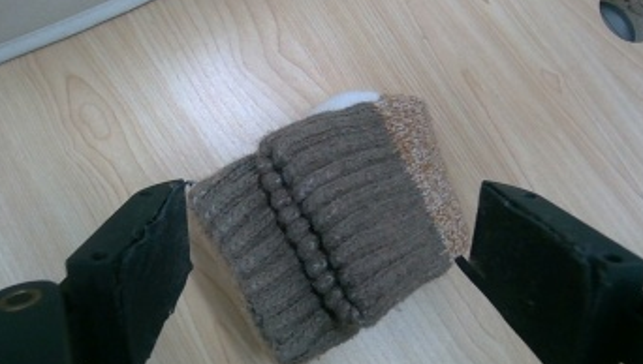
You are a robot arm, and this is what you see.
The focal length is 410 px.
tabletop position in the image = (38, 141)
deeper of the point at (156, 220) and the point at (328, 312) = The point at (328, 312).
